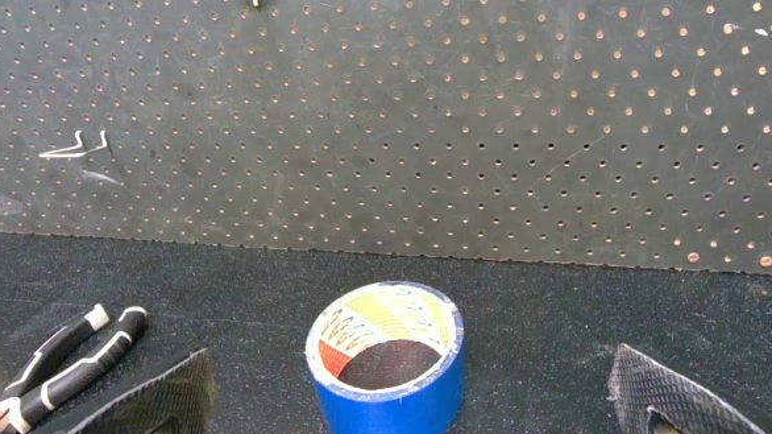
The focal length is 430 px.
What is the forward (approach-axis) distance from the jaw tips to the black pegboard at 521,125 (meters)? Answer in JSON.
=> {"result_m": 0.246}
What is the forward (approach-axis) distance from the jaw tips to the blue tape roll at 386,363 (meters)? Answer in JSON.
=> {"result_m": 0.137}
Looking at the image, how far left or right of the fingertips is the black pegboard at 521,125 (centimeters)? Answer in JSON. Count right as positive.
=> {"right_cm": 7.6}
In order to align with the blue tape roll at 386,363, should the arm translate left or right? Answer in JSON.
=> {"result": "left"}
